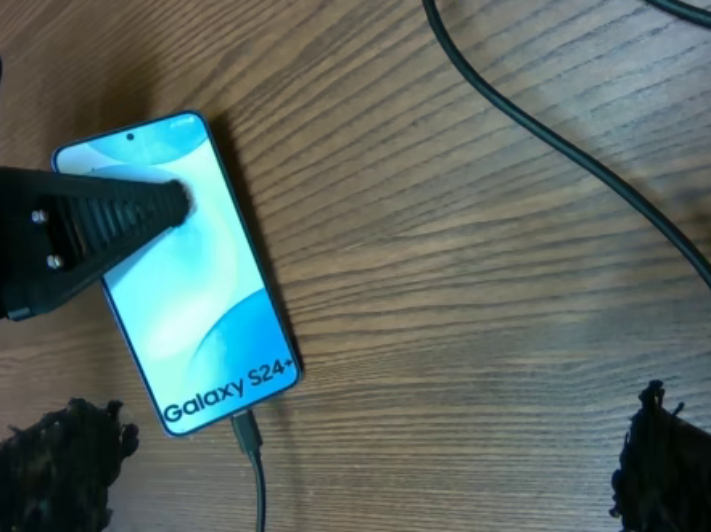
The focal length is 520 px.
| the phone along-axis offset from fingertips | 16cm |
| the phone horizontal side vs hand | Left |
